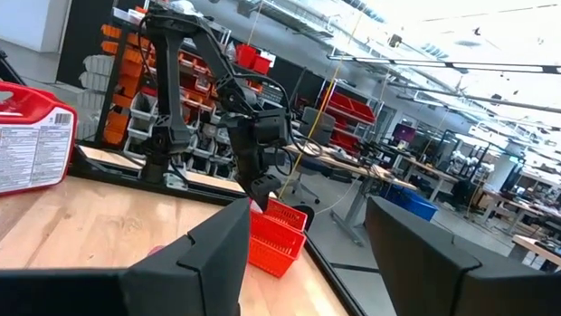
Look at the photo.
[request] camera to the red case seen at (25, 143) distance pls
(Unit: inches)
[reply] 18.6 in
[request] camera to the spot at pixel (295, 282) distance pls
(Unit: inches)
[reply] 21.9 in
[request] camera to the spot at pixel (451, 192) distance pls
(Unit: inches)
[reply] 199.3 in
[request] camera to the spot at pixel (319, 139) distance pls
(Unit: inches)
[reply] 134.0 in
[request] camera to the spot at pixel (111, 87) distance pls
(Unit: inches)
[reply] 96.6 in
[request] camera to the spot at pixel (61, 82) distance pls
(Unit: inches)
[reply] 129.3 in
